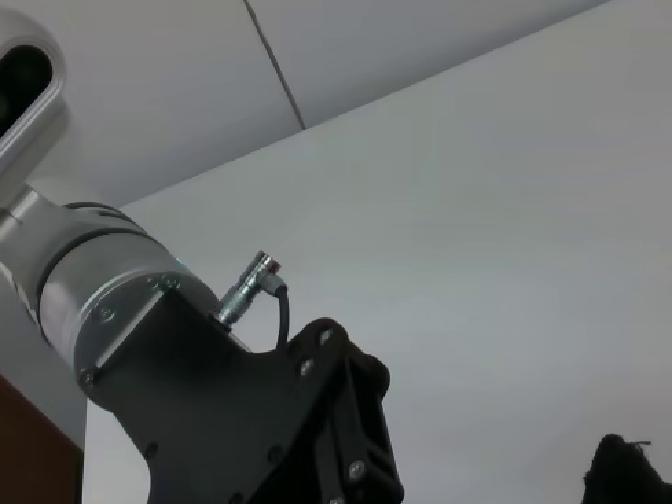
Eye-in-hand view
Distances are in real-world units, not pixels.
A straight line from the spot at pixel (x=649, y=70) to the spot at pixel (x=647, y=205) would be 134 millimeters long.
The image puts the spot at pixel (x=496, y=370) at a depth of 464 millimeters.
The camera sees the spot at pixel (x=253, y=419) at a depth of 220 millimeters.
